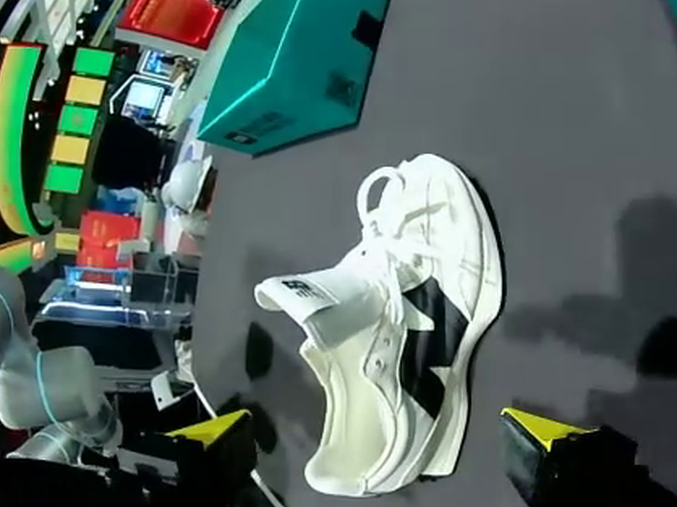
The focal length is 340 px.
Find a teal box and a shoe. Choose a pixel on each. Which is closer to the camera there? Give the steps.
Teal box: at (295, 70), depth: about 33.8 cm
Shoe: at (395, 318), depth: about 22.4 cm
Depths: 22.4 < 33.8
Closer to the camera: shoe
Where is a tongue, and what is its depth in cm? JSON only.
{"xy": [331, 302], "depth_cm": 19.2}
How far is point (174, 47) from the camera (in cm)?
460.9
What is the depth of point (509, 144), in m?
0.266
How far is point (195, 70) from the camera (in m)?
5.284
